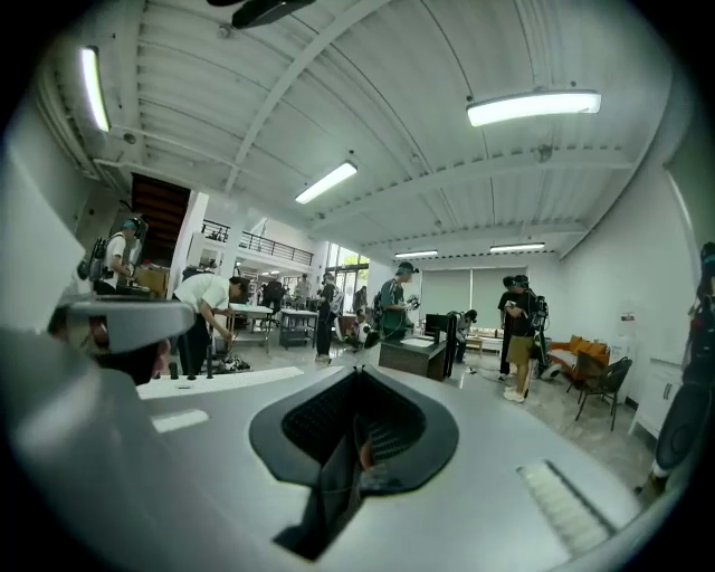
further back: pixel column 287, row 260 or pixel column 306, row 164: Pixel column 287, row 260.
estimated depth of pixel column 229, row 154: 162 centimeters.
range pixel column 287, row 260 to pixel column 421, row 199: 425 centimeters.
